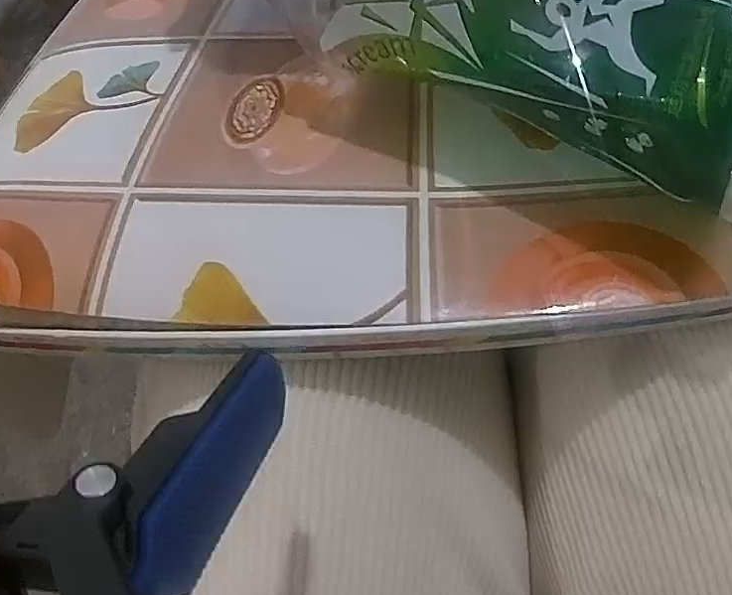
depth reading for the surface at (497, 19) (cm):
17
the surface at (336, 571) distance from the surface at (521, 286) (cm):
10
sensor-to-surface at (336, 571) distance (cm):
17
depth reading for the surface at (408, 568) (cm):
18
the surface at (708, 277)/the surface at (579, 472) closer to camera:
surface at (708, 277)
